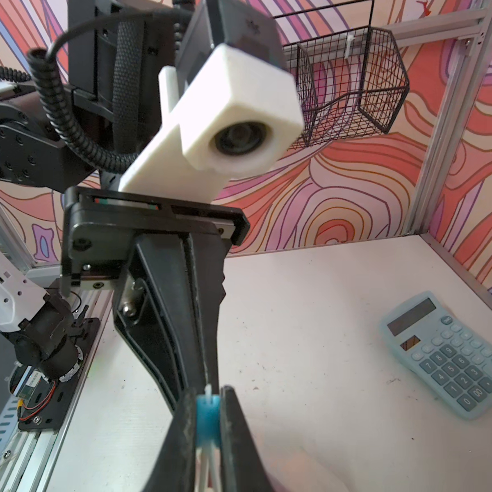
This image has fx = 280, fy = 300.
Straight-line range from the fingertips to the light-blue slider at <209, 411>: 0.3cm.
